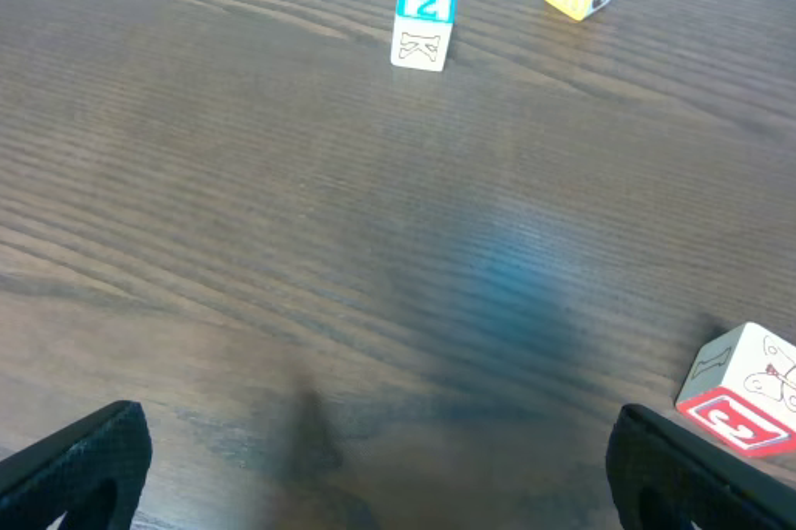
Which side should I shove the cube @ (750, 397) from, left or right, so it slides out of the frame across the more distant side edge?
a: left b: right
Answer: b
Viewing this photo on a small screen that starts at the top and scrolls down, which of the cube @ (750, 397) or the block @ (427, 3) comes into view first?
a: the cube b: the block
Answer: b
Seen from the camera, does reaching the cube @ (750, 397) from its right put the hand between the block @ (427, 3) and the cube @ (750, 397)?
a: yes b: no
Answer: b
